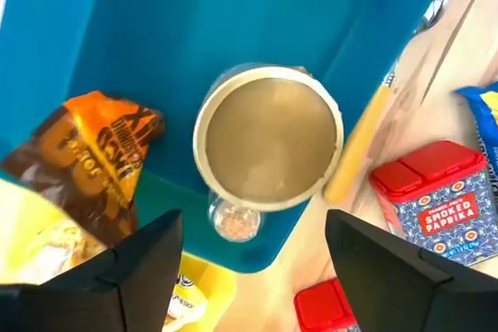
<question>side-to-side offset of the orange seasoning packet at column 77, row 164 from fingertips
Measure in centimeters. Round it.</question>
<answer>left 8</answer>
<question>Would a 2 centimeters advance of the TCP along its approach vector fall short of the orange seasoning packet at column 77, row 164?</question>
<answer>Yes</answer>
